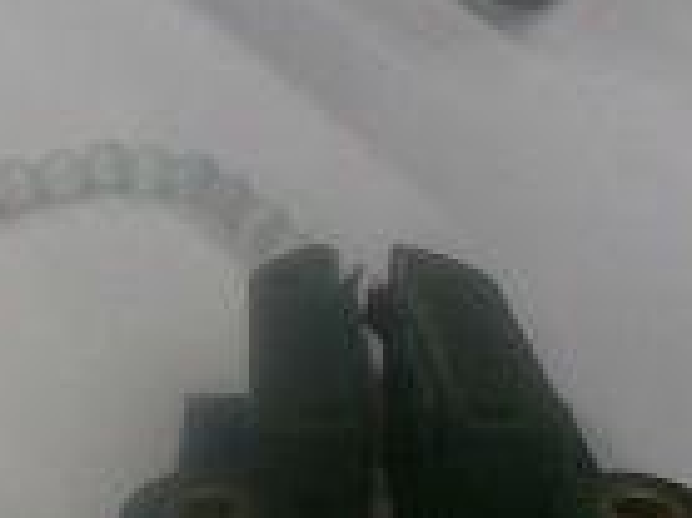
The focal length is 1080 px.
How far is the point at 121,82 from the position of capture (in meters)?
0.145

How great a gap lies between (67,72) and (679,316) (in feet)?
0.278

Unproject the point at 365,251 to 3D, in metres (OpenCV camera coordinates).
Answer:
(0.002, -0.001, 0.130)

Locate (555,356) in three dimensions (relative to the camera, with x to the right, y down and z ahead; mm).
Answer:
(23, 11, 123)

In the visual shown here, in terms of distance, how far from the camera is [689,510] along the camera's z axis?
2.87 inches

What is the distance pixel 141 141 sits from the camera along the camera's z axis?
0.456ft

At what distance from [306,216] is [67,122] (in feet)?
0.115

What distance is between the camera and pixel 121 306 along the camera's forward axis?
12.6 centimetres

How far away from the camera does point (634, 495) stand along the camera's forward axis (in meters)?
0.074

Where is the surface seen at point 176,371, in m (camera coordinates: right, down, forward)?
(-0.019, 0.013, 0.121)

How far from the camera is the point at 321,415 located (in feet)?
0.266

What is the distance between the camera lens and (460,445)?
78 mm

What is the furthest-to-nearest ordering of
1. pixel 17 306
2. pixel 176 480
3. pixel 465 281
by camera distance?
pixel 17 306
pixel 465 281
pixel 176 480

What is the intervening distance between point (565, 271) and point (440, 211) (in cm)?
1.7

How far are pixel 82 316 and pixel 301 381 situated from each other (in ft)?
0.158

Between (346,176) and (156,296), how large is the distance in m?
0.028

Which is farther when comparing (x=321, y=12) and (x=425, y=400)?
(x=321, y=12)

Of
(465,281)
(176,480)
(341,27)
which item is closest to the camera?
(176,480)

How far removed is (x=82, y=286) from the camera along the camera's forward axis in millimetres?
127

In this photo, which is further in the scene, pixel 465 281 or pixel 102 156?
pixel 102 156

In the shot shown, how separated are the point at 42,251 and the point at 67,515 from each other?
34 mm

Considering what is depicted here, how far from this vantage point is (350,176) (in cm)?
13.6

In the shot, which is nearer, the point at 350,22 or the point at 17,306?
the point at 17,306
